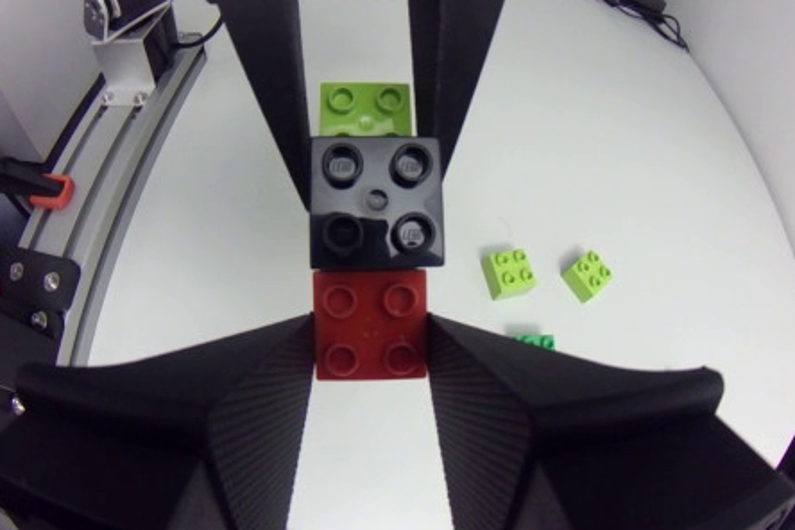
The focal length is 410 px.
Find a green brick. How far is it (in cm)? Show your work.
Location: (509, 274)
Endpoints: (502, 252), (515, 295)
Apparent span = √((515 - 502)² + (295 - 252)²) = 45 px
True span ≈ 3.4 cm
Distance from the camera = focal length · true span / apparent span = 410 · 3.4 / 45 = 31.0 cm
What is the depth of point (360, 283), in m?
0.107
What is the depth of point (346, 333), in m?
0.106
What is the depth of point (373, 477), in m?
0.221
